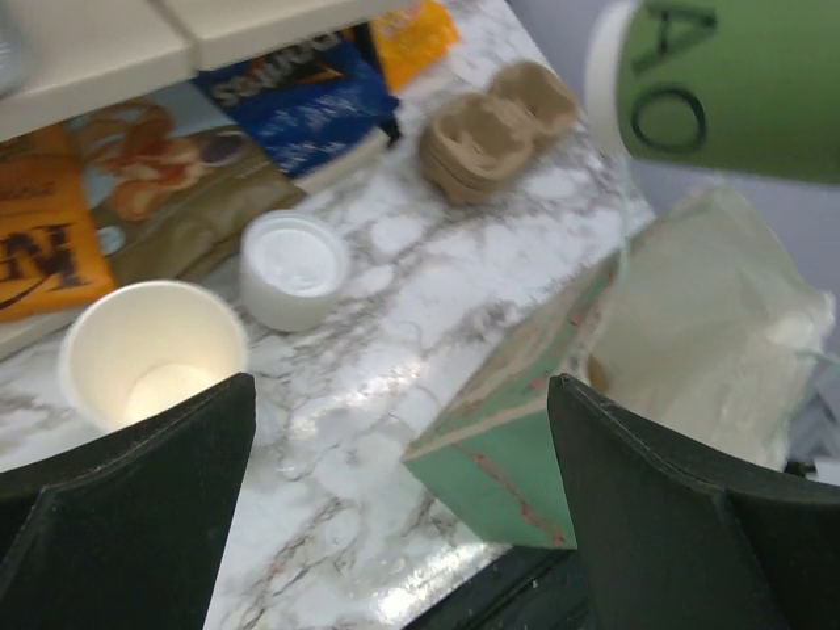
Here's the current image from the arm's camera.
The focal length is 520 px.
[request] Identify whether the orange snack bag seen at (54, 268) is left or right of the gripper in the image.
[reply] left
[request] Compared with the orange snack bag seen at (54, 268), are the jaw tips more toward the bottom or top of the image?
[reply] bottom
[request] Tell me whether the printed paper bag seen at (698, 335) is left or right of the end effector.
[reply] right
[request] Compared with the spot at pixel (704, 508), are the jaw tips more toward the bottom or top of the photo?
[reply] top
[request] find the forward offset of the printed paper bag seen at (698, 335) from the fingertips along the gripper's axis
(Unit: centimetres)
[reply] about 18.2 centimeters
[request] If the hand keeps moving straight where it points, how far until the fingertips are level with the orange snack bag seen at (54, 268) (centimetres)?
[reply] about 18.9 centimeters
